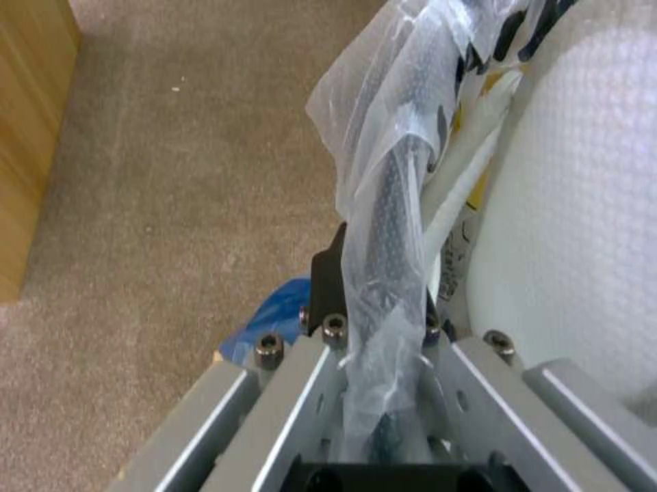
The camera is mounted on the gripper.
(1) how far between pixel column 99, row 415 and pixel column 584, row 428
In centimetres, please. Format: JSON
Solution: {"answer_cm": 44.9}
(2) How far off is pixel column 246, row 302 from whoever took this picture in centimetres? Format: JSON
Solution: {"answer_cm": 44.6}
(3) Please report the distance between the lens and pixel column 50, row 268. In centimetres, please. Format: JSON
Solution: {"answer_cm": 42.3}
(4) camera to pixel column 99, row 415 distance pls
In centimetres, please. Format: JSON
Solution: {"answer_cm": 37.2}
